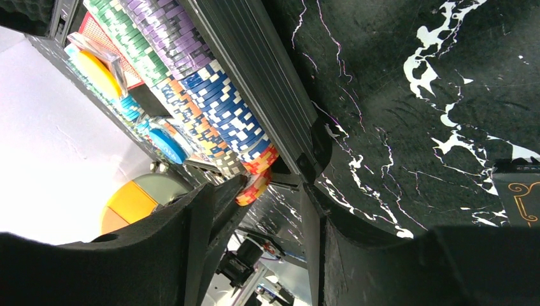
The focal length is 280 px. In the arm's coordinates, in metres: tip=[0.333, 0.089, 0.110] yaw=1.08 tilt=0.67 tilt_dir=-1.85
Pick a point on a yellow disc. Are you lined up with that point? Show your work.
Yellow disc: at (100, 76)
Going straight down, the gripper lands at: (343, 87)
Offset right in the image: about -0.201 m
Offset up in the image: about -0.040 m (measured in the arm's xy plane; from this camera angle, the point appears above the landing spot)
Image right, in the arm's axes = (cos(yaw), sin(yaw)) = (cos(1.08), sin(1.08)) = (0.471, 0.882)
Image up, in the arm's axes = (-sin(yaw), cos(yaw)) = (-0.882, 0.471)
Move = offset right * image right + offset up * image up = -0.201 * (0.471, 0.882) + (-0.040) * (-0.882, 0.471) = (-0.059, -0.196) m
Target = tip + move = (0.333, 0.089) + (-0.059, -0.196) = (0.274, -0.107) m
Length of the move = sqrt((-0.059)^2 + (-0.196)^2) = 0.205 m
Lined up (within 0.02 m)? 0.205 >= 0.02, so no
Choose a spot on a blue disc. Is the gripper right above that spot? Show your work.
Blue disc: at (171, 149)
Going straight down, the gripper lands at: (343, 87)
Offset right in the image: about -0.138 m
Offset up in the image: about -0.111 m
Image right, in the arm's axes = (cos(yaw), sin(yaw)) = (cos(1.08), sin(1.08)) = (0.471, 0.882)
Image up, in the arm's axes = (-sin(yaw), cos(yaw)) = (-0.882, 0.471)
Move = offset right * image right + offset up * image up = -0.138 * (0.471, 0.882) + (-0.111) * (-0.882, 0.471) = (0.033, -0.174) m
Target = tip + move = (0.333, 0.089) + (0.033, -0.174) = (0.366, -0.085) m
Length of the move = sqrt(0.033^2 + (-0.174)^2) = 0.177 m
Lined up (within 0.02 m)? 0.177 >= 0.02, so no
